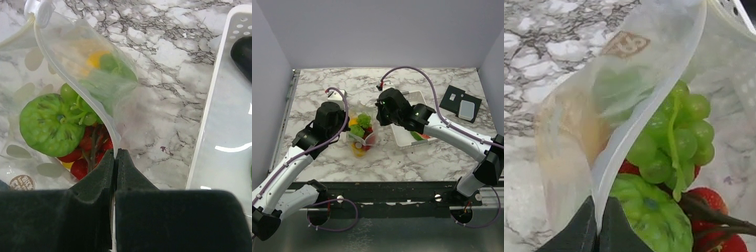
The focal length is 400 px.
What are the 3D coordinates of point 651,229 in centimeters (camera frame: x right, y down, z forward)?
(1.1, 5.4, 20.3)

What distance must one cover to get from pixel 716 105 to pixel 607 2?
15.4 centimetres

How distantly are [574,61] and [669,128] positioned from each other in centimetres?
20.4

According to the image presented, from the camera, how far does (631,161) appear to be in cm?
22.3

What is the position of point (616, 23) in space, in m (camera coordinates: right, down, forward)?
(-0.014, -0.104, 0.411)

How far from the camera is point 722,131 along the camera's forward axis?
401 millimetres

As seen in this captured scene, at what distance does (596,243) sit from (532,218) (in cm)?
26.9

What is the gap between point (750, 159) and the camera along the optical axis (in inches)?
15.70

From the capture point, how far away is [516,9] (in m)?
0.397

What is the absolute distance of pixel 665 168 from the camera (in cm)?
22.2

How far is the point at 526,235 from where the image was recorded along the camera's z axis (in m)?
0.344

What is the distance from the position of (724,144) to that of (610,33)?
0.526 feet

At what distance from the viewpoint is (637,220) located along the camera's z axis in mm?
203

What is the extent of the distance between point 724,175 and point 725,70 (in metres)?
0.108

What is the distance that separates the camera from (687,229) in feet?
0.723

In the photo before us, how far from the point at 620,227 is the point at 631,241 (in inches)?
0.45

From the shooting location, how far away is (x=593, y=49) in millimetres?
401

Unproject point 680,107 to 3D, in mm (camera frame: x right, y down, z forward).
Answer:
(28, -10, 220)
